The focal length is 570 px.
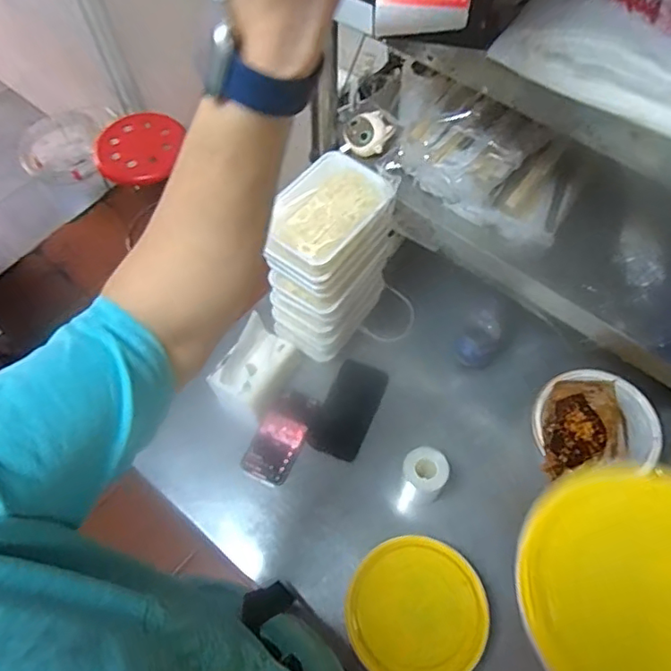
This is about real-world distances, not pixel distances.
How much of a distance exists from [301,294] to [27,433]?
0.519 m

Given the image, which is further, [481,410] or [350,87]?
[350,87]

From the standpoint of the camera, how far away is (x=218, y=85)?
0.871ft

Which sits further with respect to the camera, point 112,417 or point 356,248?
point 356,248

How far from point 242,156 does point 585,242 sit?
592 mm

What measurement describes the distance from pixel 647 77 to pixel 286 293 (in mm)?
503

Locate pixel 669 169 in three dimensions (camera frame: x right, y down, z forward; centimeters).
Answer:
(28.9, -14.4, 49.6)

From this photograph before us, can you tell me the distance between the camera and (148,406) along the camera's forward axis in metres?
0.378

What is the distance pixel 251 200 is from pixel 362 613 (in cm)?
57.4

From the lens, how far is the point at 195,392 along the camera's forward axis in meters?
0.887

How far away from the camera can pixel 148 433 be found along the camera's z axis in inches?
15.55

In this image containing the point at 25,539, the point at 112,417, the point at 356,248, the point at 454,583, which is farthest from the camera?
the point at 356,248

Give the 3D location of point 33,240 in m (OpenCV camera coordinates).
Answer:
(-1.134, -0.358, 2.148)

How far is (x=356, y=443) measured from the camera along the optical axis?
861 millimetres

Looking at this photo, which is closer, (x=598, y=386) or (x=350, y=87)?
(x=598, y=386)

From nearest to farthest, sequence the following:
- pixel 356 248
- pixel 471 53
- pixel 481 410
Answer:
pixel 471 53, pixel 356 248, pixel 481 410

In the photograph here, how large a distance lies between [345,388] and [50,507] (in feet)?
1.976

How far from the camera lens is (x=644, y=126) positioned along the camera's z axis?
18.73 inches

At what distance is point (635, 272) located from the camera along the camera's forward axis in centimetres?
68.9

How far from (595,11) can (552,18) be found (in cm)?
3.4

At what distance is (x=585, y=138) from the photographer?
0.533m

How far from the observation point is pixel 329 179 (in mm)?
752

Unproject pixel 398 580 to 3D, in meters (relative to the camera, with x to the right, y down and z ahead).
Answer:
(0.078, 0.304, 0.706)
